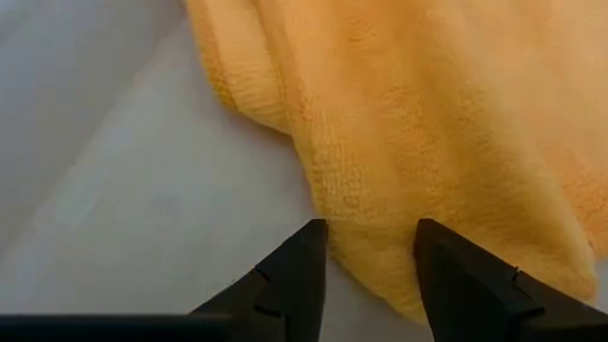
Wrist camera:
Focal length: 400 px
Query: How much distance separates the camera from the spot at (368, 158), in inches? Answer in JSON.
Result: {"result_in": 4.2}
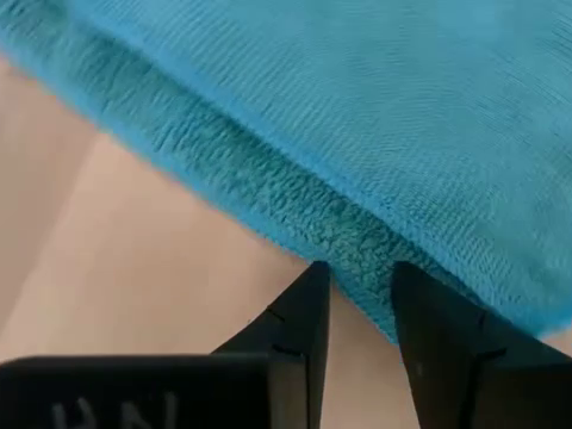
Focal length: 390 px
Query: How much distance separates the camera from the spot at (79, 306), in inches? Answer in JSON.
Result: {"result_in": 4.5}
